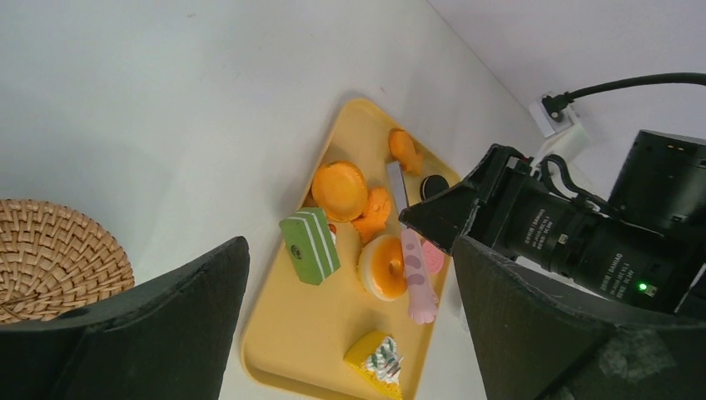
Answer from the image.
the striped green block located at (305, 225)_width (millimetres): 41
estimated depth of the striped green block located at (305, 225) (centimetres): 31.2
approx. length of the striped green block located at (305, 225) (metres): 0.067
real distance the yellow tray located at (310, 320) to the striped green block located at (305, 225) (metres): 0.103
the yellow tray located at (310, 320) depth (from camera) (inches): 13.8
